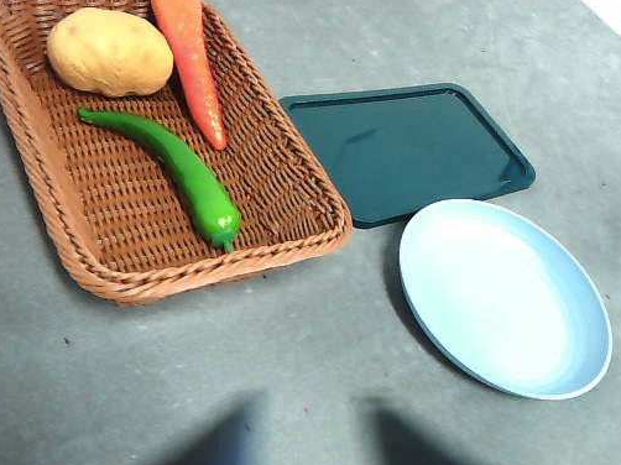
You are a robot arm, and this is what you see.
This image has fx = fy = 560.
Q: How far do the fingertips need to slide left or right to match up with the yellow potato near <109, 52>?
a) right 5.9 inches
b) left 5.9 inches
A: b)
Q: how much to move the arm left or right and up or down so it lines up with the orange carrot near <183, 17>
a) right 4.1 inches; up 4.8 inches
b) left 4.1 inches; up 4.8 inches
c) left 4.1 inches; down 4.8 inches
d) right 4.1 inches; down 4.8 inches
A: b)
Q: vertical gripper-frame offset to the yellow potato near <109, 52>?
a) down 3.7 inches
b) up 3.7 inches
A: b)
Q: What's the approach distance from the fingertips to the wicker basket near <125, 240>?
a) 6.7 inches
b) 10.3 inches
c) 4.4 inches
A: b)
Q: Report fingertip-to-pepper near <213, 212> range.
a) 3.6 inches
b) 6.3 inches
c) 11.0 inches
A: c)
